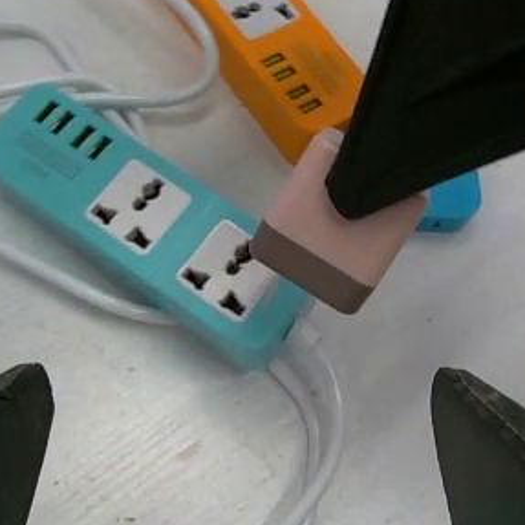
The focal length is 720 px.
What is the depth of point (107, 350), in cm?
32.1
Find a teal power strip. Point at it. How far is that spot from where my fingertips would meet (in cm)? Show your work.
Where the fingertips would meet: at (238, 384), depth ≈ 14.9 cm
Teal power strip: at (121, 203), depth ≈ 30.3 cm
Forward = object depth − fingertip depth = 30.3 − 14.9 = 15.4 cm
Right of the fingertips ≈ -5.5 cm
Down from the fingertips ≈ -5.9 cm
Distance = √(forward² + right² + down²) = √(15.4² + (-5.5)² + (-5.9)²) = 17.4 cm
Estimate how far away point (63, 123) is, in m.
0.32
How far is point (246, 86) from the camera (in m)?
0.37
